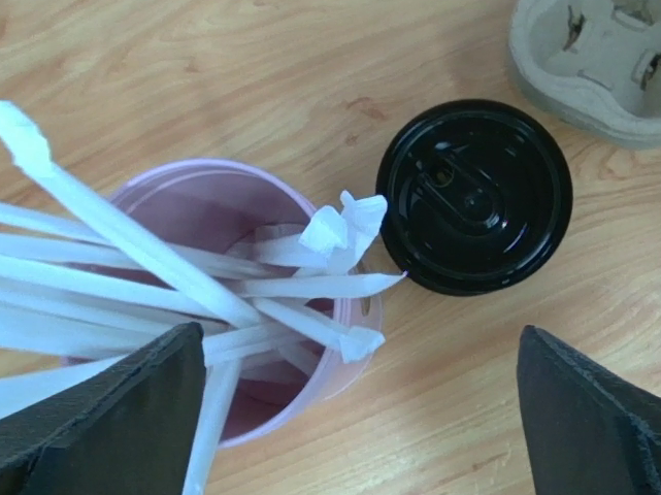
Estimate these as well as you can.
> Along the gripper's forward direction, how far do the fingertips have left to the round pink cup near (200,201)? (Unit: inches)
4.8
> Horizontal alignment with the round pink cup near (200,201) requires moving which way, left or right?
left
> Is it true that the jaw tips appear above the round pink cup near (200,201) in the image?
no
